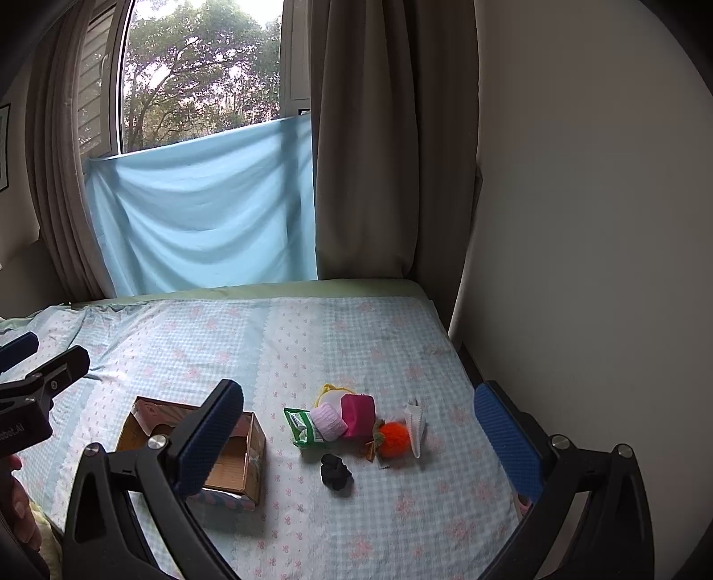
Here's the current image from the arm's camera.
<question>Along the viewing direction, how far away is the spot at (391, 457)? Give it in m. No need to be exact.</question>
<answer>Estimated at 0.49 metres.</answer>
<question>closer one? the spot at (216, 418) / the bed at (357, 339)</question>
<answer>That would be the spot at (216, 418).</answer>
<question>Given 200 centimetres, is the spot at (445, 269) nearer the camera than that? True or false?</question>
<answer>True.</answer>
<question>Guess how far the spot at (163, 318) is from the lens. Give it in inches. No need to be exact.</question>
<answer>Around 33 inches.</answer>
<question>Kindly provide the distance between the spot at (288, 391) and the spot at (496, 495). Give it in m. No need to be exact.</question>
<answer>Estimated: 0.53 metres.</answer>
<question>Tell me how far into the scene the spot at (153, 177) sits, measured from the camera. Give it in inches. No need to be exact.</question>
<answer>Close to 35 inches.</answer>
